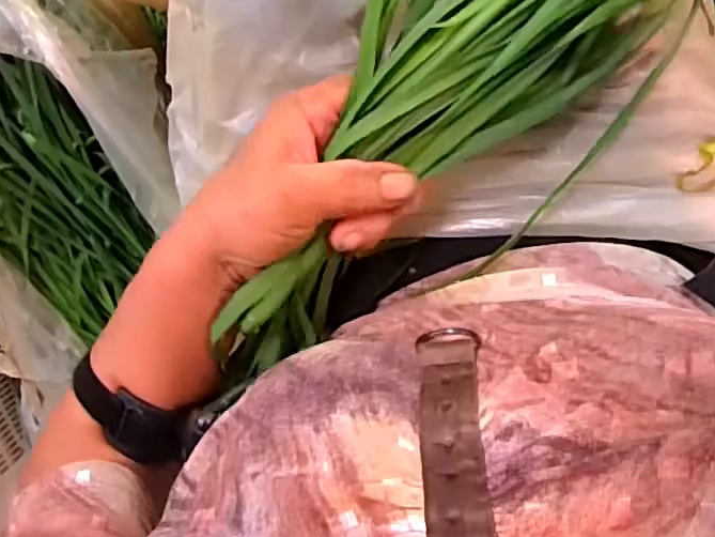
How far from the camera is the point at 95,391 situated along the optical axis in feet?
1.064

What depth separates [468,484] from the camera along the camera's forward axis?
0.191 meters

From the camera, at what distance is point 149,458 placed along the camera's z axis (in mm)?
335

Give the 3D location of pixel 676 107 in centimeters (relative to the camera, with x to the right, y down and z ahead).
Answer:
(16.8, -8.4, 31.0)

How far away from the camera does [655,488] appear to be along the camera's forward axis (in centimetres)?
17.4

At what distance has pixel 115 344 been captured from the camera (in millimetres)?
318

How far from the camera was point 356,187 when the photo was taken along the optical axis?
27.9 cm

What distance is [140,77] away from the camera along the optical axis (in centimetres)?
58.2

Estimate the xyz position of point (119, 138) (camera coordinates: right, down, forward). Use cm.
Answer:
(-21.9, -10.4, 55.7)

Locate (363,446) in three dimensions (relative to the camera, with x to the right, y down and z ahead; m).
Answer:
(0.000, 0.059, 0.216)

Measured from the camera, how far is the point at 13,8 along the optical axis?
0.519 m

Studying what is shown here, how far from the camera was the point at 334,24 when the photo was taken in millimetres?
321
